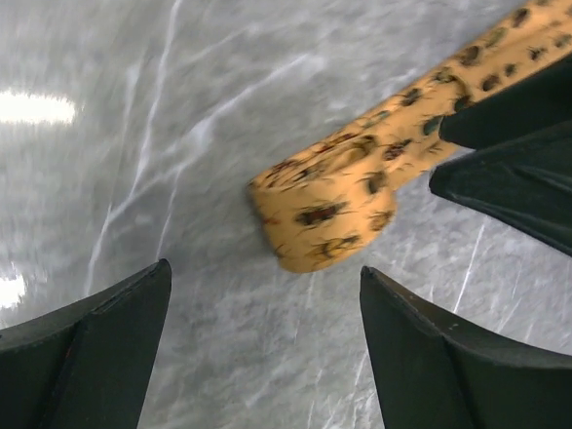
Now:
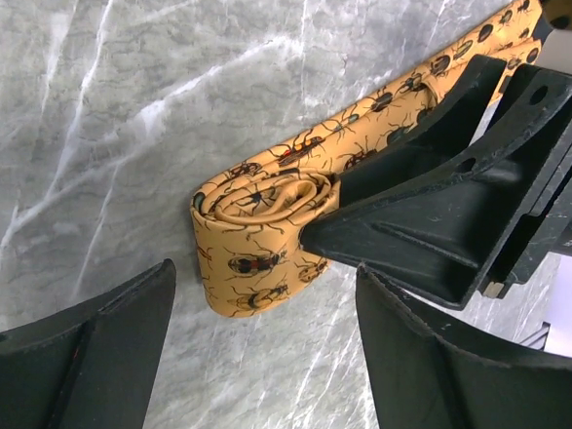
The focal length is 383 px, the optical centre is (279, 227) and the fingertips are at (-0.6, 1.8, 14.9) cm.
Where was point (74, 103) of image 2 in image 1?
[145, 127]
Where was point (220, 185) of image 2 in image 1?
[267, 177]
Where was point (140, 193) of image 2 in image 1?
[197, 191]
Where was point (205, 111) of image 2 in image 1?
[244, 123]
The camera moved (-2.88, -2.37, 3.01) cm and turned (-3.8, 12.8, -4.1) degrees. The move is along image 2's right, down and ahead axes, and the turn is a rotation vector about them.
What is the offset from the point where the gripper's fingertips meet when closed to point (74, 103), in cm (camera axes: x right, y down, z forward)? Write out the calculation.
Same point in image 1: (145, 127)
Lens distortion: small
Without the rotation = (145, 127) rotated by (3.8, -12.8, 4.1) degrees = (44, 72)
Shift in y = 72 − 103 = -31 px
Pixels from centre = 72 − 227 = -155 px
Depth = (focal length × move down − pixels from centre × move ahead) ÷ shift = (383 × (-2.37) − (-155) × 3.01) ÷ (-31) = (-907.71 − (-466.55)) ÷ (-31) = -441.16 ÷ (-31) = 14.2 cm
Right of the camera = (x − centre x) × depth ÷ focal length = (74 − 279) × 14.2 ÷ 383 = -7.6 cm
Down from the camera = (y − centre y) × depth ÷ focal length = (103 − 227) × 14.2 ÷ 383 = -4.6 cm
From the fingertips = (right, down, depth) − fingertips = (-7.6, -4.6, 14.2) − (-0.6, 1.8, 14.9) = (-7.0, -6.4, -0.7) cm
Would the fingertips close on that exact spot? no
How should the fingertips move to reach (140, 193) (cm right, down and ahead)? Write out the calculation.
Same point in image 1: (197, 191)
Lens distortion: small
Without the rotation = (197, 191) rotated by (3.8, -12.8, 4.1) degrees = (104, 152)
Shift in y = 152 − 193 = -41 px
Pixels from centre = 152 − 227 = -75 px
Depth = (focal length × move down − pixels from centre × move ahead) ÷ shift = (383 × (-2.37) − (-75) × 3.01) ÷ (-41) = (-907.71 − (-225.75)) ÷ (-41) = -681.96 ÷ (-41) = 16.6 cm
Right of the camera = (x − centre x) × depth ÷ focal length = (140 − 279) × 16.6 ÷ 383 = -6.0 cm
Down from the camera = (y − centre y) × depth ÷ focal length = (193 − 227) × 16.6 ÷ 383 = -1.5 cm
From the fingertips = (right, down, depth) − fingertips = (-6.0, -1.5, 16.6) − (-0.6, 1.8, 14.9) = (-5.4, -3.3, 1.7) cm
Would the fingertips close on that exact spot? no
